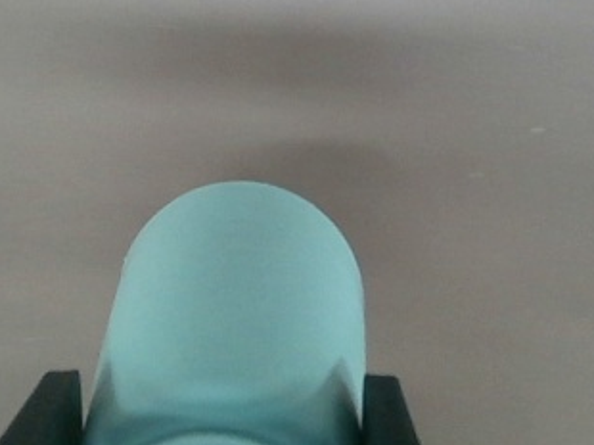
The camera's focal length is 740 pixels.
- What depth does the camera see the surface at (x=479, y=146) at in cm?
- 34.6 centimetres.
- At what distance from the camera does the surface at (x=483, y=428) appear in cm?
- 40.3 centimetres.
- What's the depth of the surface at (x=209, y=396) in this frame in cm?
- 13.8 centimetres.
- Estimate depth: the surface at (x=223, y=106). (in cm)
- 33.8 centimetres.
